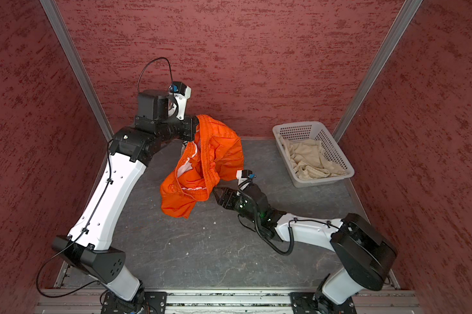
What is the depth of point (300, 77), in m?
0.992
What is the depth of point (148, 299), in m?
0.755
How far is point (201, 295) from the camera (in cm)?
78.5
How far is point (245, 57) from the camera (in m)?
0.922
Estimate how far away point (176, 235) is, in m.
0.904
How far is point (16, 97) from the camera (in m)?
0.668
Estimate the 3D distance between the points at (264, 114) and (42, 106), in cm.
89.5
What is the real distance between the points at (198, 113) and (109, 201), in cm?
77.2
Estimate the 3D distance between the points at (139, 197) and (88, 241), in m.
0.609
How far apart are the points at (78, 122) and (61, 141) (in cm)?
14.6
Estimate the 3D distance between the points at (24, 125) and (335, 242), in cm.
88.7
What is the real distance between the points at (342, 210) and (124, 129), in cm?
92.4
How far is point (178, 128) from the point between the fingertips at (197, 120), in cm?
12.7
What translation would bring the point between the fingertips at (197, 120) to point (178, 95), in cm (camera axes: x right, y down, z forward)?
-3.9, -4.1, -11.4
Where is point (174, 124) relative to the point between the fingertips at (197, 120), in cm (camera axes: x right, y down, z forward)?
-4.9, 3.1, -12.0
